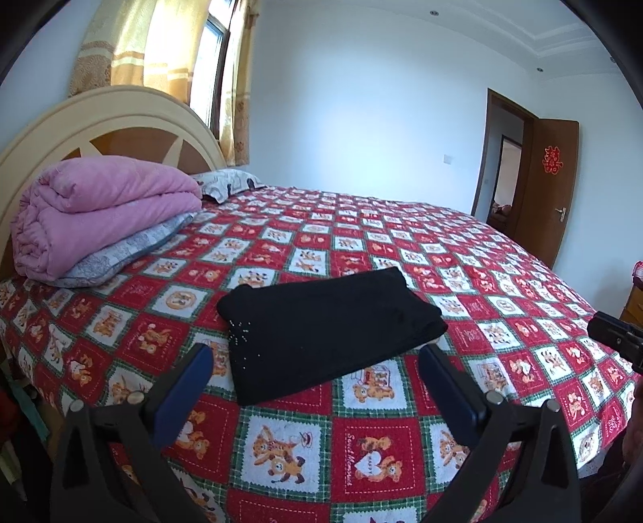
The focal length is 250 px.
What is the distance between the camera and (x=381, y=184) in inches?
84.40

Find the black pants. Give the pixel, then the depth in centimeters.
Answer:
(328, 328), 28.7 centimeters

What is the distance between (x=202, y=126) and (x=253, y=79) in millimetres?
1232

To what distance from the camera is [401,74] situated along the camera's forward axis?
161.8 cm

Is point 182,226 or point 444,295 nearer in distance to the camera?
point 444,295

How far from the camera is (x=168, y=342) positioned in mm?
235

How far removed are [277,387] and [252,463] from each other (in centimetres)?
7.7

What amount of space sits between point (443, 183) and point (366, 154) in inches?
32.61

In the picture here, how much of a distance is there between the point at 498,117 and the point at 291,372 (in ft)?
16.066

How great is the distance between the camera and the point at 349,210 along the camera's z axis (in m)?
0.919

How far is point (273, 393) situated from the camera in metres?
0.203

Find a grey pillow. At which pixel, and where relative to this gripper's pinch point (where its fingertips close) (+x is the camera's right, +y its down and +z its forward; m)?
[133, 250], offset (-0.334, -0.081, 0.233)

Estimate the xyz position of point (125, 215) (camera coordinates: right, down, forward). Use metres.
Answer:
(-0.346, -0.110, 0.346)

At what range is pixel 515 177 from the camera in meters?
3.004

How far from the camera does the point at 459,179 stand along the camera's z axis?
6.678ft

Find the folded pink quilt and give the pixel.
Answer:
(100, 209)

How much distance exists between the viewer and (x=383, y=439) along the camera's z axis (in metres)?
0.176

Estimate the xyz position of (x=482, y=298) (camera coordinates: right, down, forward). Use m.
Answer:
(0.336, 0.047, 0.408)

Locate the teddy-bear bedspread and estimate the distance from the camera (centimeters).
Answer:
(289,447), 16.7 centimeters

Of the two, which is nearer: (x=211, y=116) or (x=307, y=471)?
(x=307, y=471)

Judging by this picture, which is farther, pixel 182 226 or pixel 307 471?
pixel 182 226

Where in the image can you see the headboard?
[112, 120]
